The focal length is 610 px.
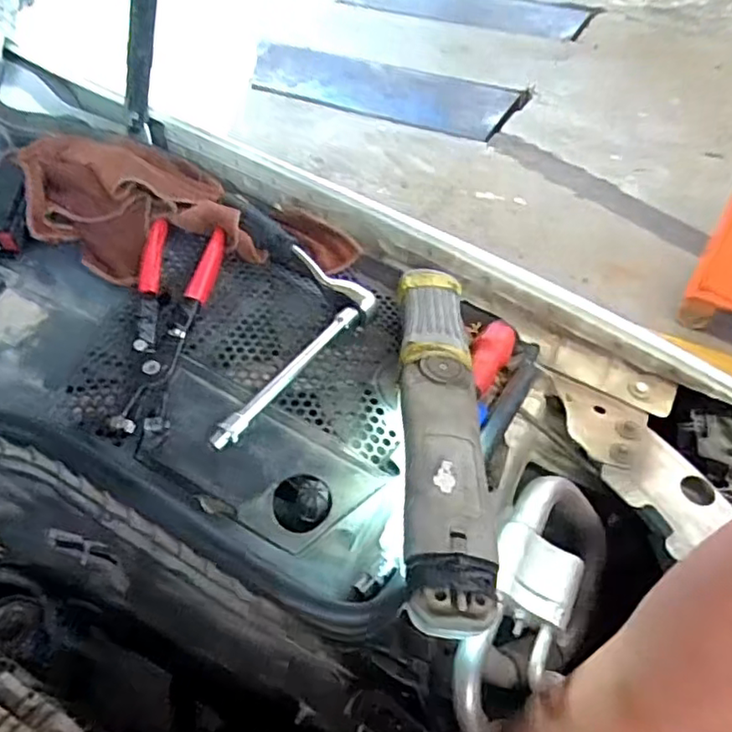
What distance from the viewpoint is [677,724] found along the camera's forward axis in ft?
1.05

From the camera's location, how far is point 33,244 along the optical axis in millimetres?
522

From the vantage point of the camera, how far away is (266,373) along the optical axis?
0.49 metres

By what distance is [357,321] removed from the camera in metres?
0.52

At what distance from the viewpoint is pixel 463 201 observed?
91.06 inches

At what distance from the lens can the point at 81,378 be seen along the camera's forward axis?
45.9cm

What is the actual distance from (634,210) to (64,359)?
238.5 cm

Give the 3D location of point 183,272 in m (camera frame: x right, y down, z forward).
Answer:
(-0.166, -0.084, 0.552)

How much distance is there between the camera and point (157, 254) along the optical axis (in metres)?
0.53

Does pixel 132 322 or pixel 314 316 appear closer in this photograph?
pixel 132 322

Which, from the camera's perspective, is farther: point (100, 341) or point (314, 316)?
point (314, 316)

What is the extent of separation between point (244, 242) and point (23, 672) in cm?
39.3

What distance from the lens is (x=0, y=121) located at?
2.202ft

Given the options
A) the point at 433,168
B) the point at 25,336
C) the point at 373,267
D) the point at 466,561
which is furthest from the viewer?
the point at 433,168

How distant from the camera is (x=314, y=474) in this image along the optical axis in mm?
426

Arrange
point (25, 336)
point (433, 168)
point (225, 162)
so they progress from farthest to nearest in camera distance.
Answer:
point (433, 168) > point (225, 162) > point (25, 336)

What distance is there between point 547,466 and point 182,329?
1.123 ft

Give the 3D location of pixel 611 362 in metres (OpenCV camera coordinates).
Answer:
(0.232, -0.004, 0.583)

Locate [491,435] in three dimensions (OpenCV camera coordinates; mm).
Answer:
(92, 52, 455)

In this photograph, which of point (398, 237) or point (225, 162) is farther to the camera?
point (225, 162)

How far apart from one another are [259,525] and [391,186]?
7.831ft

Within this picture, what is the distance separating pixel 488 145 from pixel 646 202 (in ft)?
2.31

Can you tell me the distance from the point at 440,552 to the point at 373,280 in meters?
0.31
